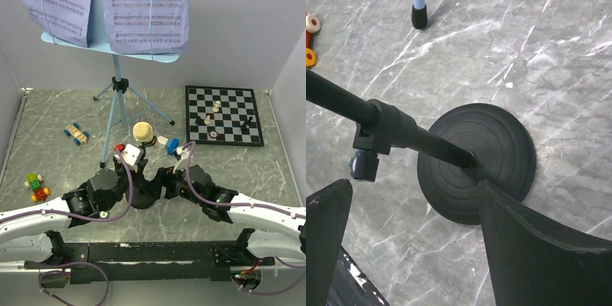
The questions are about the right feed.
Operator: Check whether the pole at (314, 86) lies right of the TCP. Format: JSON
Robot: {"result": false}
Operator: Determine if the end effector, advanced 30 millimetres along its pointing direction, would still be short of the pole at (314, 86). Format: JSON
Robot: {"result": false}
